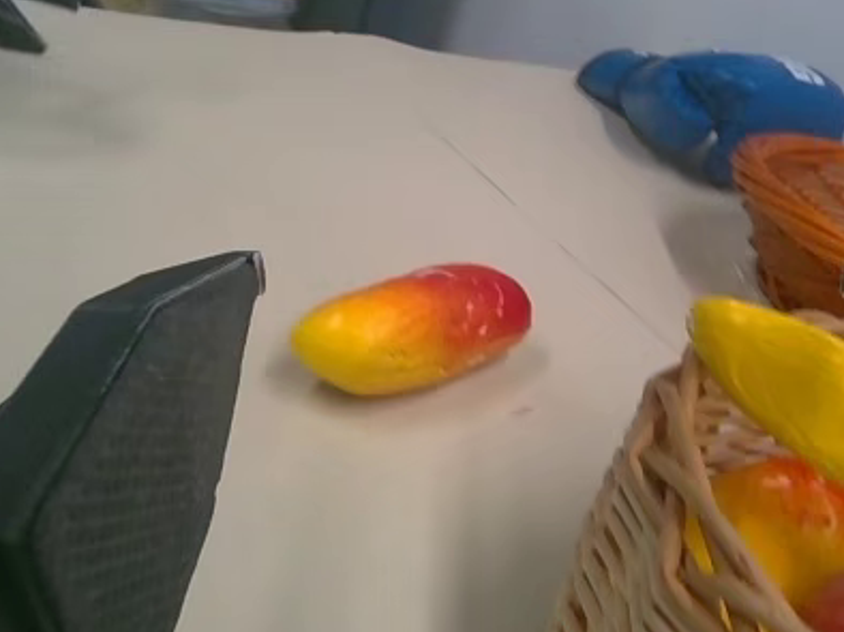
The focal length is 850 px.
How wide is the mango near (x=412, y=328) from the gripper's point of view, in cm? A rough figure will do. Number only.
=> 5
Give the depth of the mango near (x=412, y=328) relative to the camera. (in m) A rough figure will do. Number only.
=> 0.33
